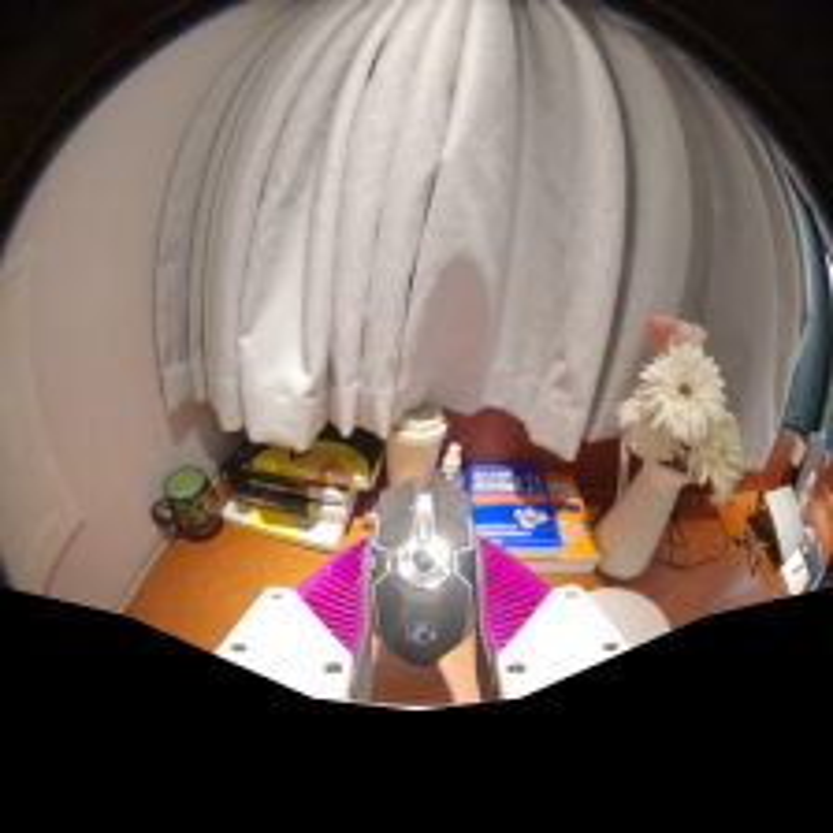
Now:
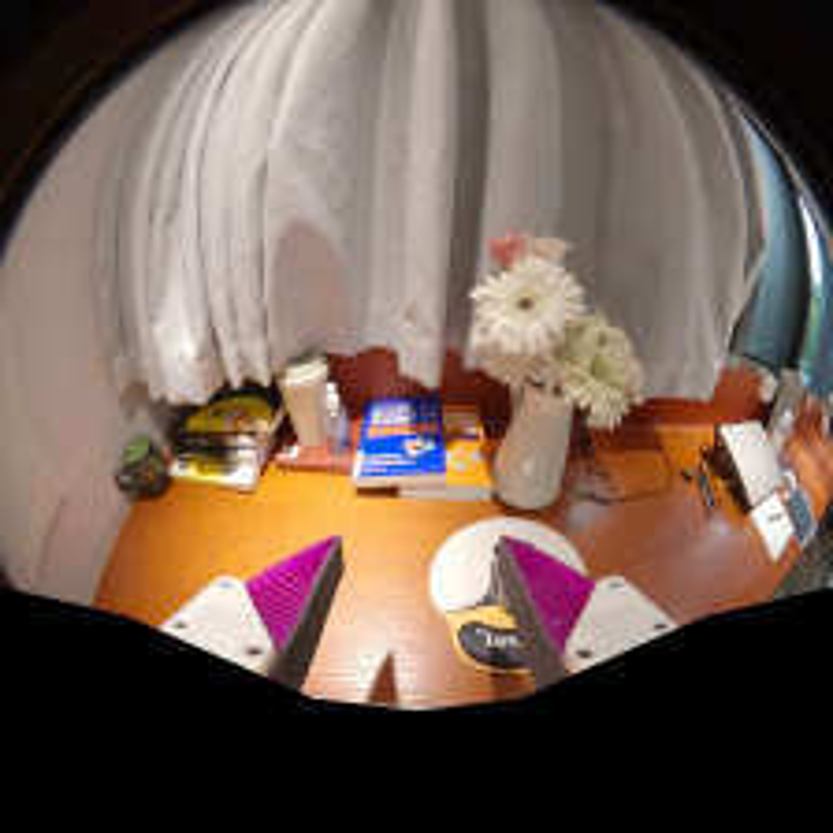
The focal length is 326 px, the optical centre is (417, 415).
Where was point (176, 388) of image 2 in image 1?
[266, 423]
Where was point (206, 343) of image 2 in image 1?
[321, 376]
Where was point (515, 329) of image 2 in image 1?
[685, 415]
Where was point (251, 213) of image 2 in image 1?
[410, 228]
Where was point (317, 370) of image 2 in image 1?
[439, 426]
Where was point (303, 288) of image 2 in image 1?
[445, 332]
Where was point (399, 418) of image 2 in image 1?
[504, 484]
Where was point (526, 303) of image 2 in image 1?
[685, 388]
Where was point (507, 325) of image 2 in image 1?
[679, 411]
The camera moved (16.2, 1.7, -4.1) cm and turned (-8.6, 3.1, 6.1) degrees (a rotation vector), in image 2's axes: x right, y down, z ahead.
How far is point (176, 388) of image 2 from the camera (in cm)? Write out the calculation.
Match in image 1: (266, 423)
Lens distortion: too large to triangulate
Depth by eye ≈ 38.4 cm
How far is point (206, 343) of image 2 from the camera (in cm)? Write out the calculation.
Match in image 1: (321, 376)
Lens distortion: too large to triangulate
Depth by eye ≈ 37.3 cm
